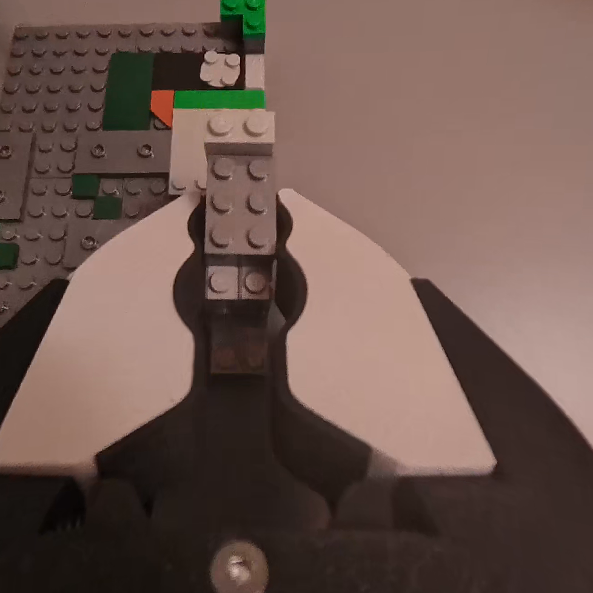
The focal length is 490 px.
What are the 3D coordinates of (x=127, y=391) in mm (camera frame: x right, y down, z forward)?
(-26, 14, 73)

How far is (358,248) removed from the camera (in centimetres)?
10.5

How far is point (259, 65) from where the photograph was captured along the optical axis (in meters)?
0.162

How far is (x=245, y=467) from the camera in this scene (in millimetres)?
148

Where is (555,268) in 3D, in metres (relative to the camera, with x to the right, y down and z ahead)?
(0.080, -0.011, 0.165)

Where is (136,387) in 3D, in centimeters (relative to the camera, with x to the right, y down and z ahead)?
(-2.4, 1.3, 7.3)

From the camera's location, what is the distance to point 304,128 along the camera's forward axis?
168 mm

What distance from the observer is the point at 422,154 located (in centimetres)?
17.0

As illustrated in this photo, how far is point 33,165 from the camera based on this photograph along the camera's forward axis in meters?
0.155

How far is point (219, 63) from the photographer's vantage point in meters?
0.162

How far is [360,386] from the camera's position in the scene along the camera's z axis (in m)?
0.078

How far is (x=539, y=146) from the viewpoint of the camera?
172 millimetres
